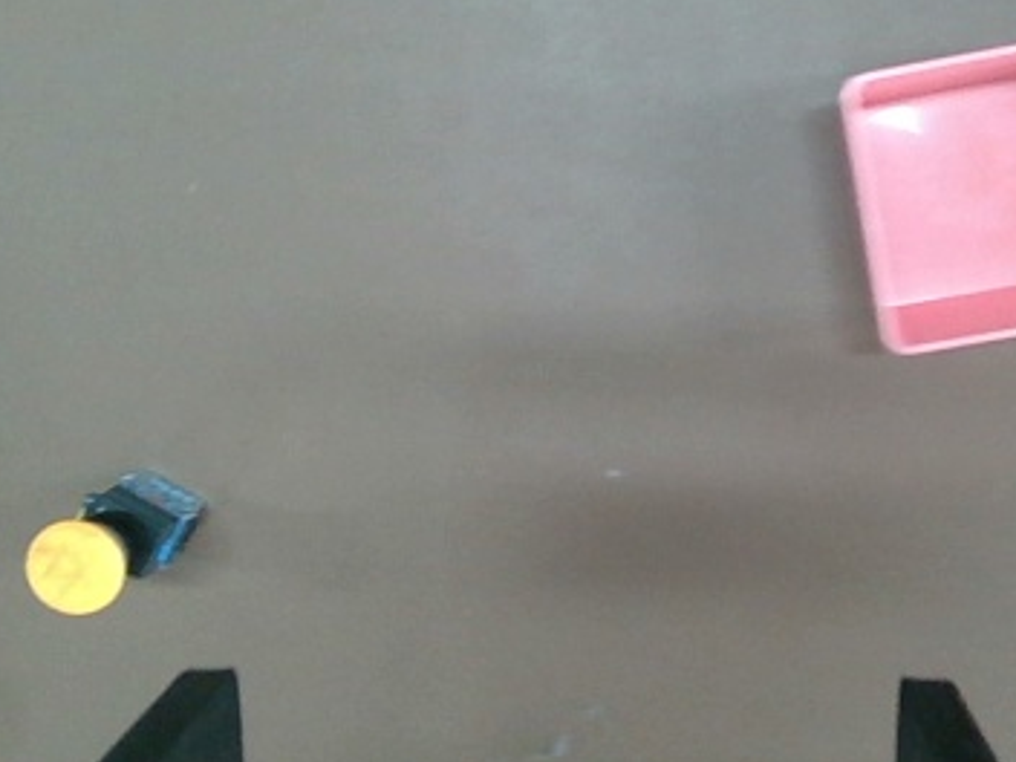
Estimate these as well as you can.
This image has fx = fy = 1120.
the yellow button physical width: 4.0 centimeters.
